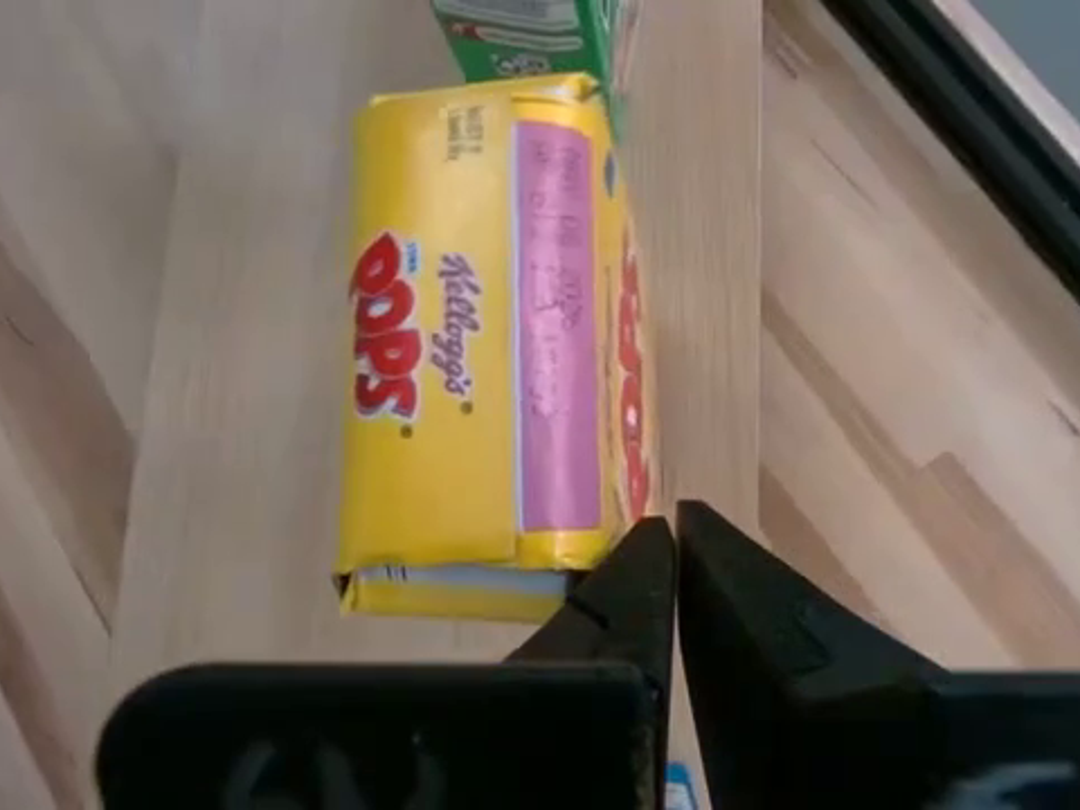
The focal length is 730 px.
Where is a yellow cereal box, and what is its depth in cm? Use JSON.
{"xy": [498, 397], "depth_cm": 9.8}
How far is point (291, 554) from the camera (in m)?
0.222
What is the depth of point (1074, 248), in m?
0.249
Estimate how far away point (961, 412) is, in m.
0.252
